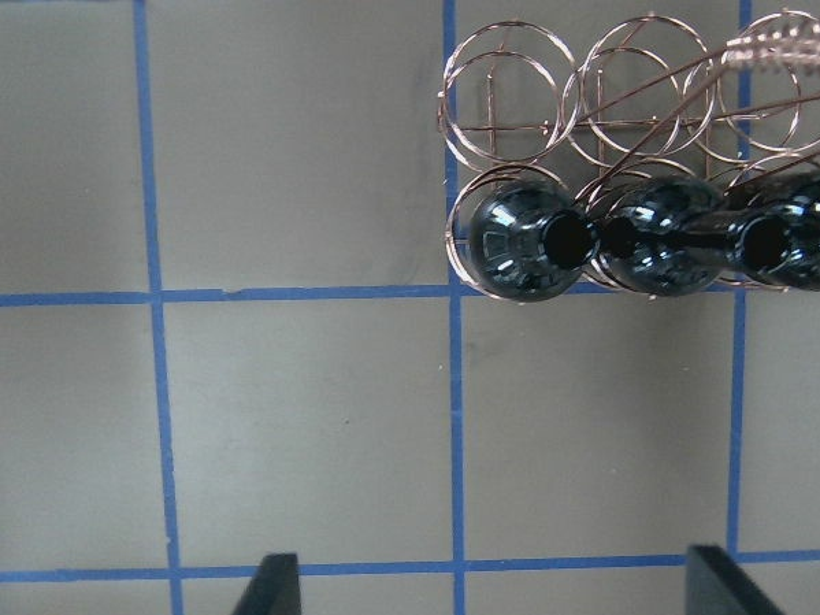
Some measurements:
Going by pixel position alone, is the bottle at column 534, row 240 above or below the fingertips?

above

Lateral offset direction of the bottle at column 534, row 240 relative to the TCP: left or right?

right

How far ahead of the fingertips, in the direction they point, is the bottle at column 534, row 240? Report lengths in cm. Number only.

12.0

